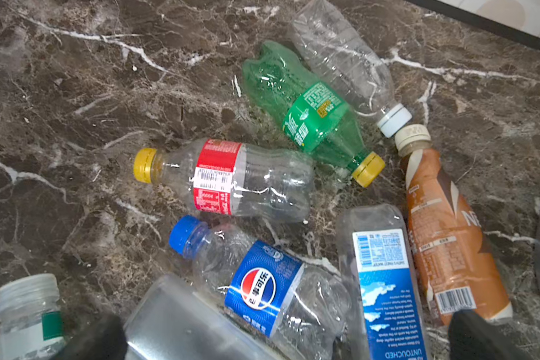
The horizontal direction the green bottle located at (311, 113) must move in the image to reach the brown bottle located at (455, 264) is right.
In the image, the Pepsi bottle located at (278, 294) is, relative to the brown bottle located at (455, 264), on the left.
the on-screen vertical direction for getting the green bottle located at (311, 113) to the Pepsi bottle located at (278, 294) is down
